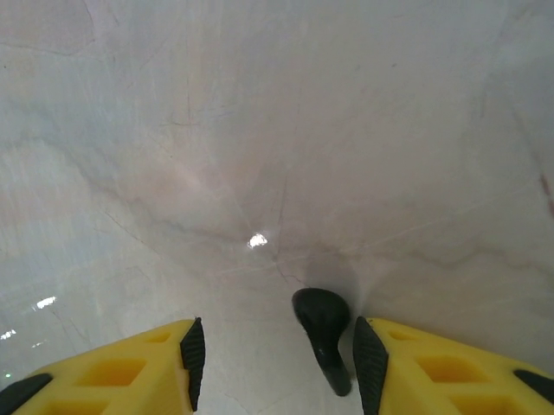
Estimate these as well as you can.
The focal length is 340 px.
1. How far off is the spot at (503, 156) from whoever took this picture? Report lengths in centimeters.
Somewhere near 6.7 cm.
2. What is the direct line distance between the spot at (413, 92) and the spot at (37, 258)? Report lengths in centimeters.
Somewhere around 24.4 cm.
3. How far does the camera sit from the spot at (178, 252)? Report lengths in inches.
Estimated at 5.2 in.
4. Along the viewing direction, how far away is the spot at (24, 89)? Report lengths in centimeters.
Roughly 18.2 cm.
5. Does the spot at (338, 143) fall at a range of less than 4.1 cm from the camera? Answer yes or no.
No
